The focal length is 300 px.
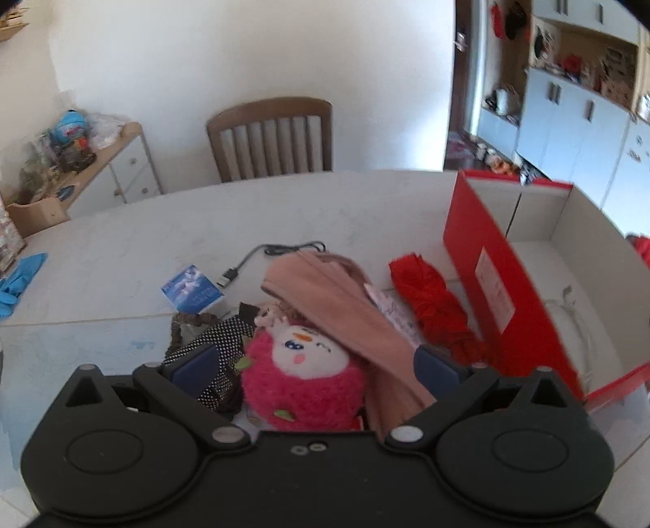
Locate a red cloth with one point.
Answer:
(434, 300)

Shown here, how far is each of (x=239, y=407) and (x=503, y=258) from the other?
26.6 cm

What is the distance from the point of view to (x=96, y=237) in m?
0.47

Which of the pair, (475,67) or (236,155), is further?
(475,67)

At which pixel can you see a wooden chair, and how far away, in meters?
(270, 137), 1.034 meters

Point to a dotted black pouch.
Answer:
(217, 341)

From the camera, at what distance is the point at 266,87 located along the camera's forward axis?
3.122 ft

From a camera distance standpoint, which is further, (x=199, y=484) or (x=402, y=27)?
(x=402, y=27)

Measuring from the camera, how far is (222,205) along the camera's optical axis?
485 millimetres

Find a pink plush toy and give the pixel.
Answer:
[302, 381]

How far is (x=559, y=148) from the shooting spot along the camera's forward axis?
1515mm

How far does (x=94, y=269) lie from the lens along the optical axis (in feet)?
1.31

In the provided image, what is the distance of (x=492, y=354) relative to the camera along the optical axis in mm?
260

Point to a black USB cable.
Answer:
(268, 253)

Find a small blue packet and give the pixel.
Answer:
(190, 291)

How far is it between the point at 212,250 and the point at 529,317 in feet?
1.26

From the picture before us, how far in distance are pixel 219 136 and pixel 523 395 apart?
3.617 feet

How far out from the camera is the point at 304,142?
3.482 ft

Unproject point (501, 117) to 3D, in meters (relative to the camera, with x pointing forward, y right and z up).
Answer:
(2.065, 1.600, 1.414)

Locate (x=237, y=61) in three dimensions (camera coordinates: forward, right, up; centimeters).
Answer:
(85.8, -30.2, 77.5)

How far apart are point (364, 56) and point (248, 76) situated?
43.5cm

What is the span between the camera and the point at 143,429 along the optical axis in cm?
5.4
